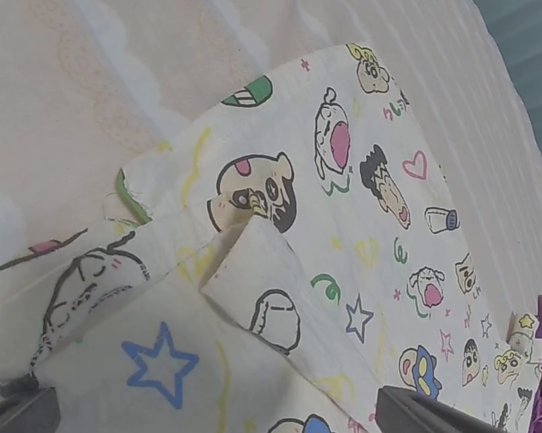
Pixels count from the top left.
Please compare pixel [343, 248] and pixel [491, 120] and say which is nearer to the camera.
Pixel [343, 248].
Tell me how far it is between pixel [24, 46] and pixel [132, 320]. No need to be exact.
11 cm.
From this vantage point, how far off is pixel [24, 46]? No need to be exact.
10 cm.
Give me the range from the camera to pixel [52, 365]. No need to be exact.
8 cm.
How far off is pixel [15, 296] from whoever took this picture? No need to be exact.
7 cm.
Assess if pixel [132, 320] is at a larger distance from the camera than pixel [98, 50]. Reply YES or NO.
NO.
